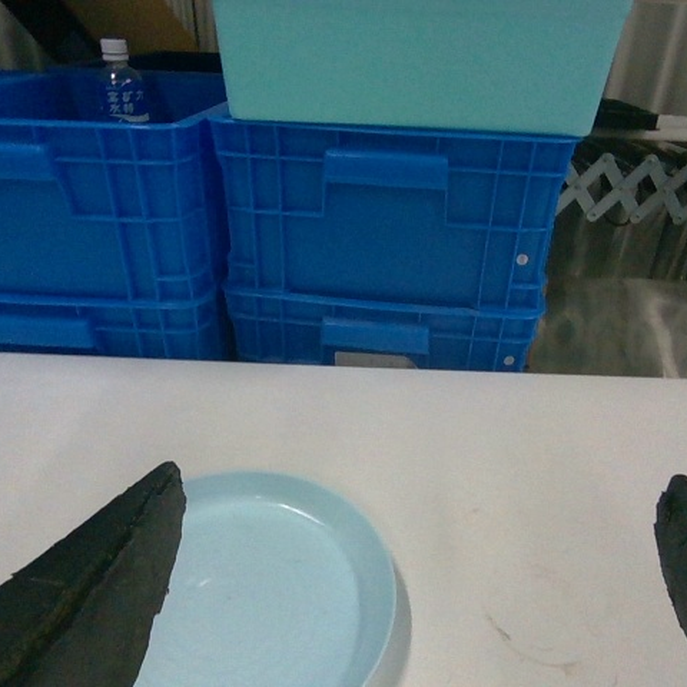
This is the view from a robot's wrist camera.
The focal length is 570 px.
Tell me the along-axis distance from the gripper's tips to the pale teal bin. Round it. 42 centimetres
